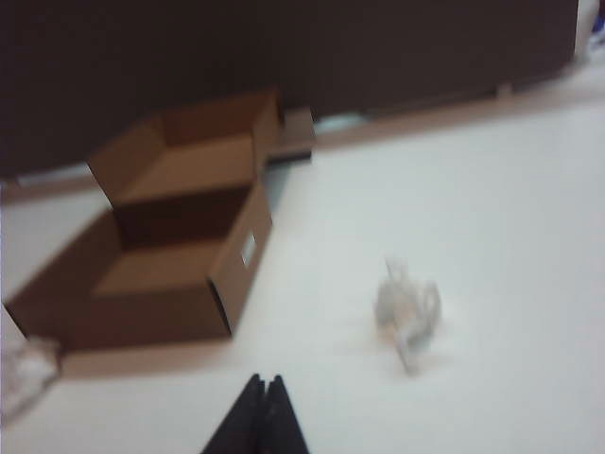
Question: How far must I translate sideways so my jaws align with the box at (161, 270)? Roughly is fine. Say it as you would aloud.
Answer: left six inches

Question: If the hand keeps moving straight where it points, how far until the fingertips are level with the box at (161, 270)? Roughly is fine. Say it as you would aloud.
Answer: thirteen inches

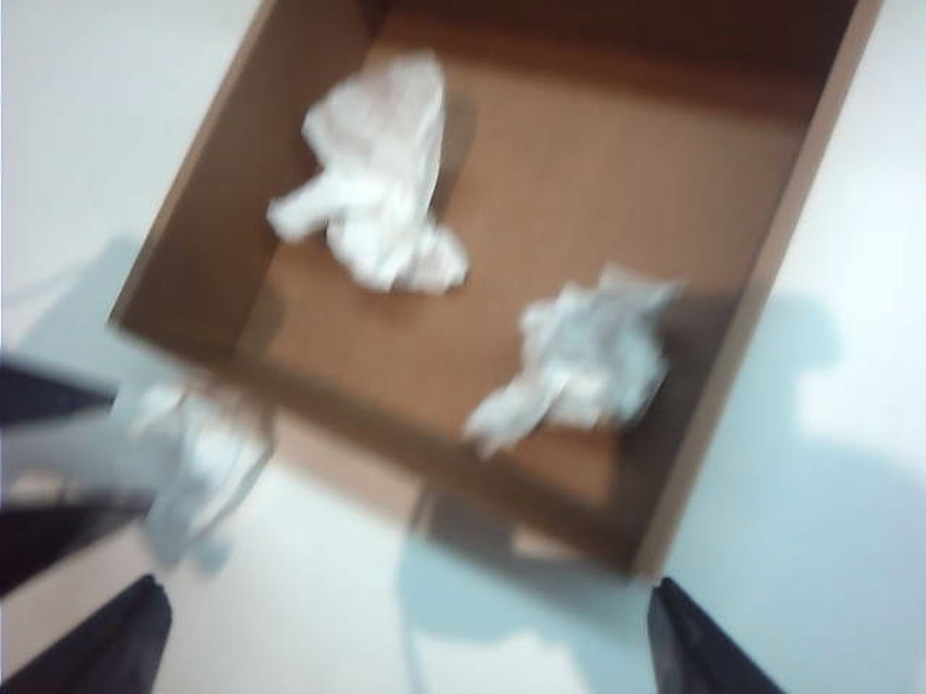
Question: How far must I translate sideways so my jaws align with the box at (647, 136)? Roughly is fine. Say it as you would aloud.
Answer: right three inches

Question: If the hand keeps moving straight where it points, how far until the fingertips are level with the box? Roughly is fine. Say it as you would aloud.
Answer: eight inches

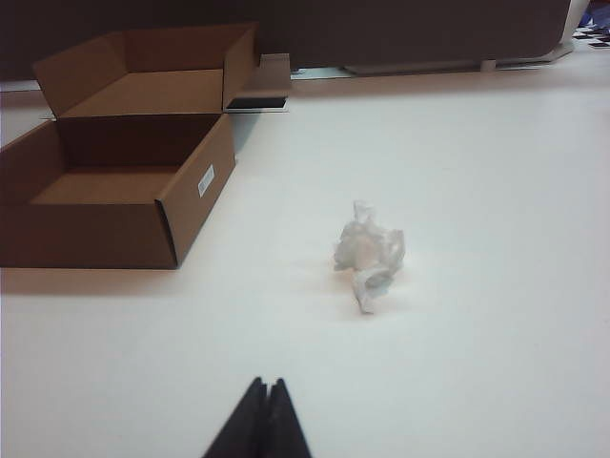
Question: How far must I translate sideways so my jaws align with the box at (112, 185)? Roughly is fine. Say it as you would aloud.
Answer: left eight inches

Question: If the hand keeps moving straight where it points, how far until the fingertips are level with the box at (112, 185)? Roughly is fine. Say it as you would aloud.
Answer: fourteen inches

